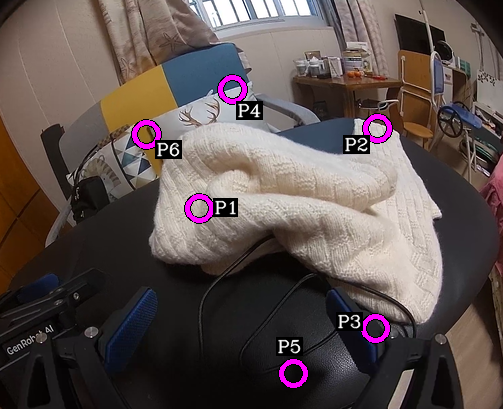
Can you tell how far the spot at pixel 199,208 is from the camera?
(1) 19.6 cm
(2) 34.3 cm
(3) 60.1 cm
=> (1) 19.6 cm
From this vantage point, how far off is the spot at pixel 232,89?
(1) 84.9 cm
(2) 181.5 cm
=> (1) 84.9 cm
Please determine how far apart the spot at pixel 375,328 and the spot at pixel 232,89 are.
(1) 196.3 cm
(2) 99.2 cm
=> (2) 99.2 cm
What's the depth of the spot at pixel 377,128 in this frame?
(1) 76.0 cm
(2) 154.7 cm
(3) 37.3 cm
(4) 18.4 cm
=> (3) 37.3 cm
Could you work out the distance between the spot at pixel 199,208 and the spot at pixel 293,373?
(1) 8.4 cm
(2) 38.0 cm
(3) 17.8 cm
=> (3) 17.8 cm
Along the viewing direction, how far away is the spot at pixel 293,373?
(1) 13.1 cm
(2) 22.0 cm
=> (1) 13.1 cm
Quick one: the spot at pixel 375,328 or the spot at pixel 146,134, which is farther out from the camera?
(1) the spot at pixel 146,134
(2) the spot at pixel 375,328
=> (1) the spot at pixel 146,134
